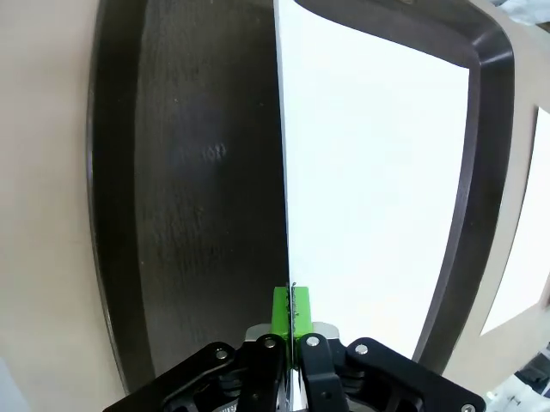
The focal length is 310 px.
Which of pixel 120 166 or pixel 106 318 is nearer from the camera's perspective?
pixel 120 166

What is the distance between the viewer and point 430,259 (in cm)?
23.6

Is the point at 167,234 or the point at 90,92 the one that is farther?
the point at 167,234

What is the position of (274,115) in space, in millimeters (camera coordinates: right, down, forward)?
(0, -52, 166)

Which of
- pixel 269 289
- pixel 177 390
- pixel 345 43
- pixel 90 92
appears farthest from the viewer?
pixel 269 289

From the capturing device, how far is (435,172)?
21.3cm

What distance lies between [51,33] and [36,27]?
1.3 cm

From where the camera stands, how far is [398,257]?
0.729 ft

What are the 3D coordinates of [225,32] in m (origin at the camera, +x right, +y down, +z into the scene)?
(-0.025, -0.094, 0.144)

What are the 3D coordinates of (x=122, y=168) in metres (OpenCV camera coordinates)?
(-0.078, -0.021, 0.147)

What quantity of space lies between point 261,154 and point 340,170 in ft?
0.168

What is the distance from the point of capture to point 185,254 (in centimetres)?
17.1

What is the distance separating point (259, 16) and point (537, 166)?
35.2cm

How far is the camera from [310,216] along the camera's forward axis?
189 millimetres

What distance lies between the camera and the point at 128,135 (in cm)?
14.3

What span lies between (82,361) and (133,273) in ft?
0.294

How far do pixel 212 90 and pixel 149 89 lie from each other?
0.109 feet

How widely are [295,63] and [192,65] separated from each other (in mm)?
57

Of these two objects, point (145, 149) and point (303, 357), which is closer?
point (303, 357)

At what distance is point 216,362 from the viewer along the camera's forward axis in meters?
0.092

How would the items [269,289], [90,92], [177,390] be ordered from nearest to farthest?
[177,390] < [90,92] < [269,289]

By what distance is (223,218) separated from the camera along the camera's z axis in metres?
0.173

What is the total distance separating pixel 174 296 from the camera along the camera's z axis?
0.176 meters
